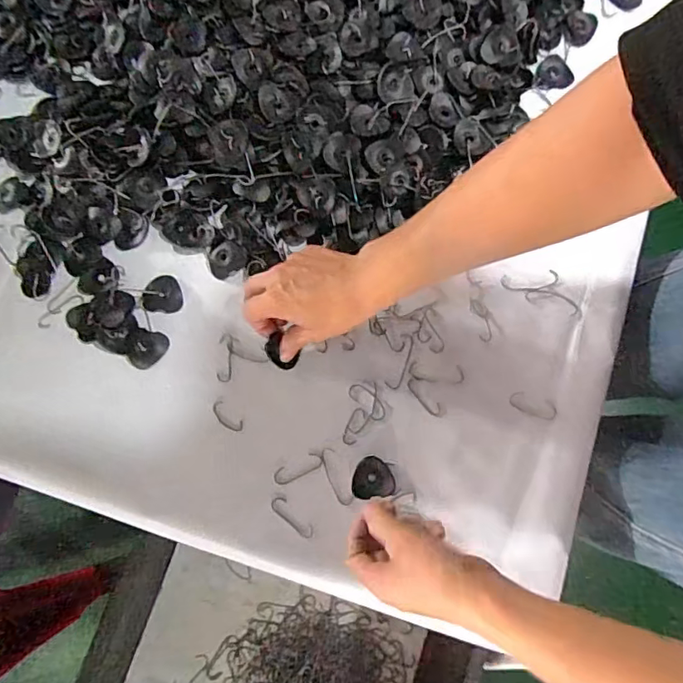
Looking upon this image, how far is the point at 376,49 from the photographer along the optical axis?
1.618 ft

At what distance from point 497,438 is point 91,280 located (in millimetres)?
389

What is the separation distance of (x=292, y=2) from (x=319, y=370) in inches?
13.94

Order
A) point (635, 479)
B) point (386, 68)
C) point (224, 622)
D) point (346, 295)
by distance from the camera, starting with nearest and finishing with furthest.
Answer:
point (346, 295) < point (635, 479) < point (386, 68) < point (224, 622)

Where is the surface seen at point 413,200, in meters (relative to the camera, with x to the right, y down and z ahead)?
(0.065, -0.128, 0.478)

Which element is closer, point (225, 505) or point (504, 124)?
point (225, 505)

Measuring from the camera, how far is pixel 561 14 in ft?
1.732

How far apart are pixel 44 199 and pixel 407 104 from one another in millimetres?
348

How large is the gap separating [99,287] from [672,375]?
0.510m

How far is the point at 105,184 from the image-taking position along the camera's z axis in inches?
19.06

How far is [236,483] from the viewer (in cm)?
44.6

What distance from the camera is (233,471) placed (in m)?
0.448

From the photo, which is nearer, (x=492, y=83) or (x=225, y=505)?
(x=225, y=505)

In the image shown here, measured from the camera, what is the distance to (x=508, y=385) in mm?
466

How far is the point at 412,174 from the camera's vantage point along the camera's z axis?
0.478 m

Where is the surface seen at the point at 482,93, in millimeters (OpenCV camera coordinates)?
(134, -235, 500)

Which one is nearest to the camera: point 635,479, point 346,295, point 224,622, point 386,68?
point 346,295

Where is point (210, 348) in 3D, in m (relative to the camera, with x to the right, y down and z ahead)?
(-0.117, 0.006, 0.471)

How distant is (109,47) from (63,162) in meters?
0.124

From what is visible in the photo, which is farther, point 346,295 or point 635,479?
point 635,479

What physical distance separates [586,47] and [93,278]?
1.761ft

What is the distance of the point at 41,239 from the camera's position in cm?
48.2

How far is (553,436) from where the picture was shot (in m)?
0.458
